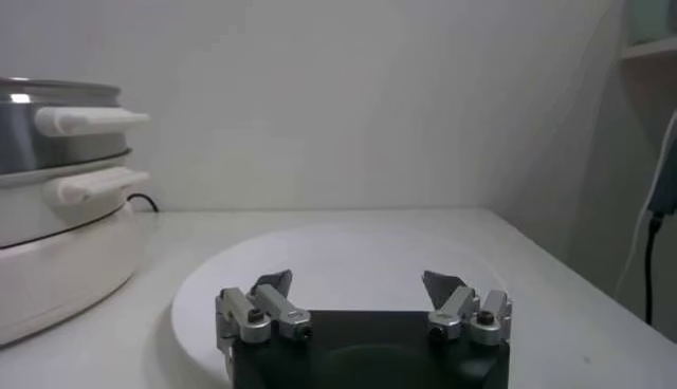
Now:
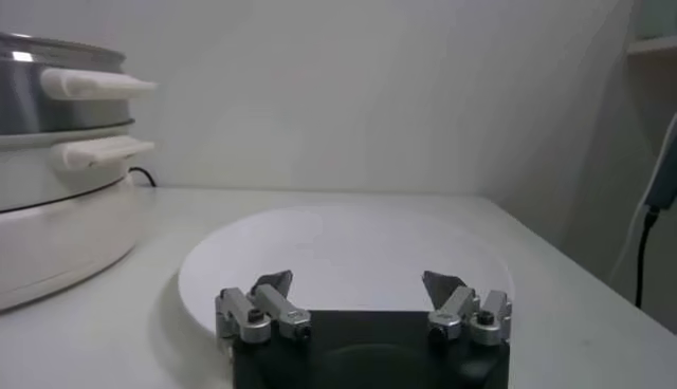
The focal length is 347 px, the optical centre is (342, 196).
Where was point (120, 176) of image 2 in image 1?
[117, 205]
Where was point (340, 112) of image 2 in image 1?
[336, 130]
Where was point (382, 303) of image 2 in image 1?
hidden
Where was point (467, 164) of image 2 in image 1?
[465, 176]
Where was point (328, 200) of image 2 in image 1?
[328, 218]
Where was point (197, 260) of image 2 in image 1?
[192, 287]
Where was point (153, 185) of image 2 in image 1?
[156, 210]
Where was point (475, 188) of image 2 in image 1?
[476, 200]
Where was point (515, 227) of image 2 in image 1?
[516, 239]
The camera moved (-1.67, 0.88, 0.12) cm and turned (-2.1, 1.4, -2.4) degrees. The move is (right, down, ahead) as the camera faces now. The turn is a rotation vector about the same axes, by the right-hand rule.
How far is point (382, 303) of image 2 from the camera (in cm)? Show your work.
Same point in image 1: hidden, so can't triangulate
Depth ≈ 32.0 cm
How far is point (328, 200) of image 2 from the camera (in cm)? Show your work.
Same point in image 1: (328, 218)
Lens distortion: small
Corrected for the turn = (328, 218) rotated by (2.1, -1.4, 2.4) degrees = (319, 204)
Shift in x = 319 - 328 = -9 px, too small to triangulate
Depth ≈ 62.8 cm
